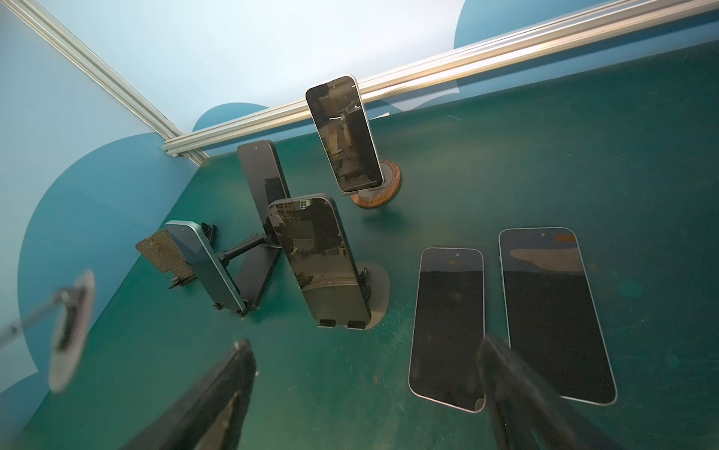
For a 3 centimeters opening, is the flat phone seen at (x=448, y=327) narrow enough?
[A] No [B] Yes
[A]
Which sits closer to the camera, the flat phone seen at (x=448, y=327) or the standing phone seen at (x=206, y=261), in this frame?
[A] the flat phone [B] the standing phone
[A]
